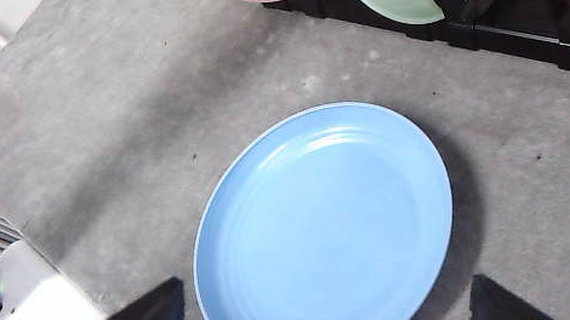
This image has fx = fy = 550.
Query: What's the along-axis gap between the gripper tips and the blue plate at 324,235?
A) 0.408 m B) 0.243 m
Result: B
